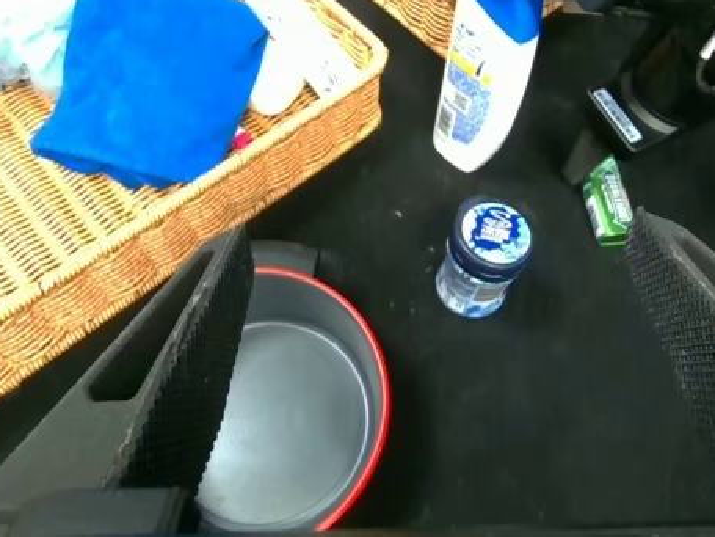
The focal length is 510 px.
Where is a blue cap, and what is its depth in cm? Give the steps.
Location: (493, 237)
Endpoints: (454, 227), (528, 252)
Apparent span = √((528 − 454)² + (252 − 227)²) = 78 px
True span ≈ 4.4 cm
Distance from the camera = focal length × true span / apparent span = 510 × 4.4 / 78 = 28.8 cm
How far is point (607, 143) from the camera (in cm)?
32.2
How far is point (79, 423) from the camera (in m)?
0.07
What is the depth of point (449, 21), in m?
0.42
